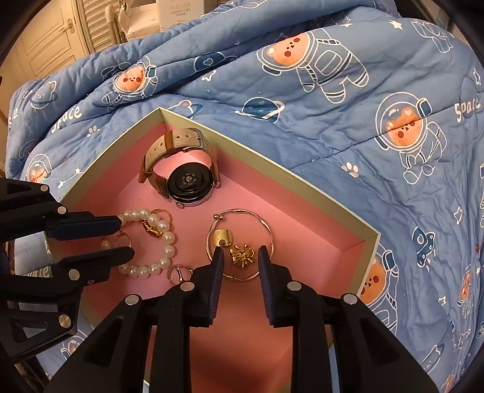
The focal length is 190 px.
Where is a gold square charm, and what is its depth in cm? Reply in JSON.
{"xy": [222, 236], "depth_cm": 13.4}
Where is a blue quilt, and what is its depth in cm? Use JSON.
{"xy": [365, 100], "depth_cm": 13.5}
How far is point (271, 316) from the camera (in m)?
0.063
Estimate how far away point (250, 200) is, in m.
0.152
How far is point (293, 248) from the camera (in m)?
0.136
